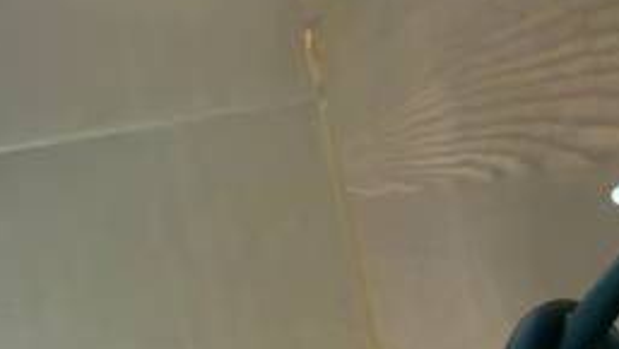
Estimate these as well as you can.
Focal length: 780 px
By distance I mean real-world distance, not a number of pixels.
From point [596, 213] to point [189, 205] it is 616 millimetres.
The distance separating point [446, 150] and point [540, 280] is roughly 156 millimetres.
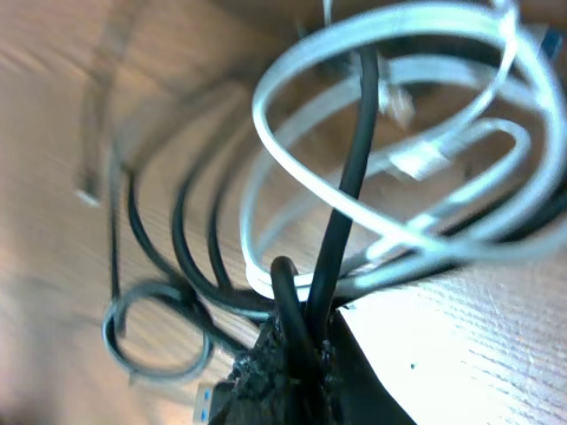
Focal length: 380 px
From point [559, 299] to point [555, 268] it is 12 millimetres.
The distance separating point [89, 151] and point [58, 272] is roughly 115 millimetres.
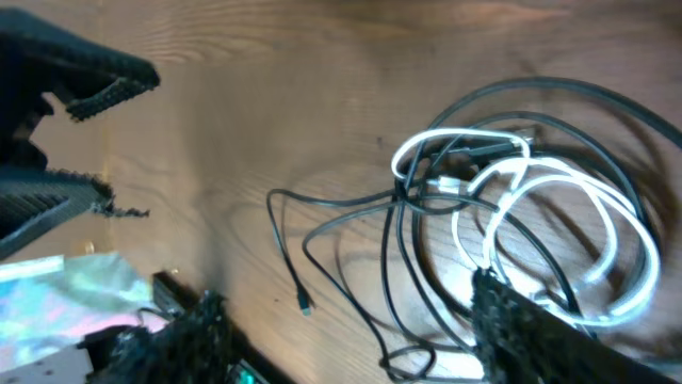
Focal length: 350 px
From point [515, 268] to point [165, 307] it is 594 millimetres.
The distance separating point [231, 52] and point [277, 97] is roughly 116 millimetres.
